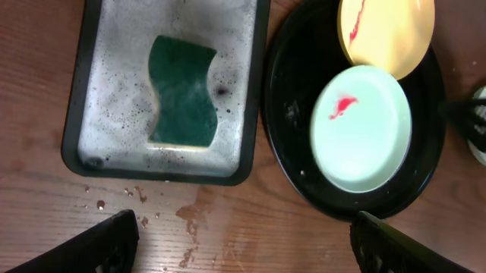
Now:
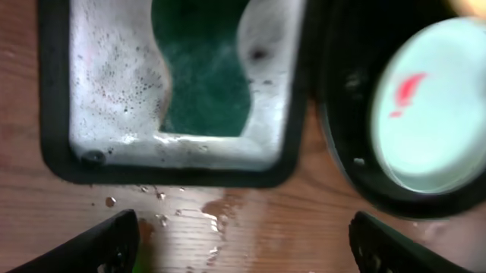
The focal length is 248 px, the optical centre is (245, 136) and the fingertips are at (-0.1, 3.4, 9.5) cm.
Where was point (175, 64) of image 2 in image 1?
[163, 95]
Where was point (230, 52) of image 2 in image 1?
[201, 88]
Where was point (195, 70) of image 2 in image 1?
[177, 98]
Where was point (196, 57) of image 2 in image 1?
[177, 90]
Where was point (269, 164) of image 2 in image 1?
[231, 171]
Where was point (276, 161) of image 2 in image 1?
[236, 169]
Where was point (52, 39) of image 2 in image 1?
[80, 75]
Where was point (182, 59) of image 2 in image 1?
[168, 91]
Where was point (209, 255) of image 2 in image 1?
[182, 258]
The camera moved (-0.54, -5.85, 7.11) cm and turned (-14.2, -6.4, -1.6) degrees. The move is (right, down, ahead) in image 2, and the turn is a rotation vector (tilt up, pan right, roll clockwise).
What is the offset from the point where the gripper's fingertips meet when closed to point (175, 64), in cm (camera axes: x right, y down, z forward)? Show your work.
In image 1: (163, 95)
Lens distortion: small
With the camera's turn undone = (163, 95) rotated by (14.2, 6.4, 1.6) degrees = (190, 28)
Shift in y = 28 - 64 = -36 px
Pixels from centre = 28 - 136 = -108 px
Depth = (focal length * move down - pixels from centre * move ahead) / shift = (248 * (-5.85) - (-108) * 7.11) / (-36) = (-1450.8 - (-767.88)) / (-36) = -682.92 / (-36) = 19.0 cm
Right of the camera = (x - centre x) * depth / focal length = (175 - 245) * 19.0 / 248 = -5.4 cm
Down from the camera = (y - centre y) * depth / focal length = (64 - 136) * 19.0 / 248 = -5.5 cm
Offset = (right, down, depth) - fingertips = (-5.4, -5.5, 19.0) - (-0.1, 3.4, 9.5) = (-5.3, -8.9, 9.5) cm
Is that point where the fingertips would close? no
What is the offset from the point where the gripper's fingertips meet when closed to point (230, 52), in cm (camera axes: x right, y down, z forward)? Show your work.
In image 1: (201, 88)
Lens distortion: small
With the camera's turn undone = (201, 88) rotated by (14.2, 6.4, 1.6) degrees = (229, 20)
Shift in y = 20 - 52 = -32 px
Pixels from centre = 20 - 136 = -116 px
Depth = (focal length * move down - pixels from centre * move ahead) / shift = (248 * (-5.85) - (-116) * 7.11) / (-32) = (-1450.8 - (-824.76)) / (-32) = -626.04 / (-32) = 19.6 cm
Right of the camera = (x - centre x) * depth / focal length = (230 - 245) * 19.6 / 248 = -1.2 cm
Down from the camera = (y - centre y) * depth / focal length = (52 - 136) * 19.6 / 248 = -6.6 cm
Offset = (right, down, depth) - fingertips = (-1.2, -6.6, 19.6) - (-0.1, 3.4, 9.5) = (-1.1, -10.0, 10.1) cm
Is that point where the fingertips would close? no
